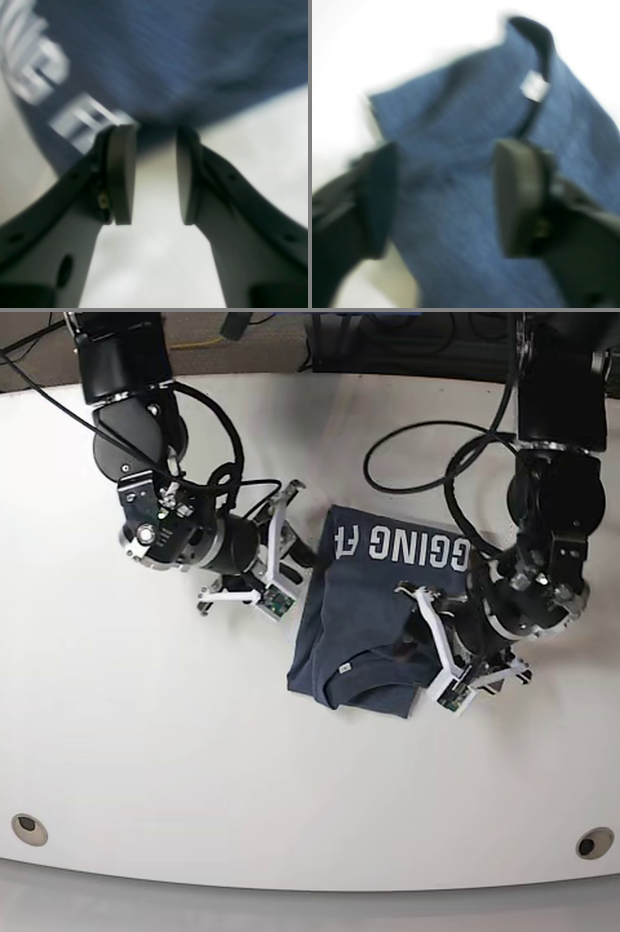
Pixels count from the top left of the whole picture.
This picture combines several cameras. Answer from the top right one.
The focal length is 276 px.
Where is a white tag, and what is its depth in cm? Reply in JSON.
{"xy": [533, 86], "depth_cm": 20.8}
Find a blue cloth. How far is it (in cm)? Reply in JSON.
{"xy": [478, 141], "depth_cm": 20.2}
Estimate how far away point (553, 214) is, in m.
0.08
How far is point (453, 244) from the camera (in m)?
0.19
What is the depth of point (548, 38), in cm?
21.1
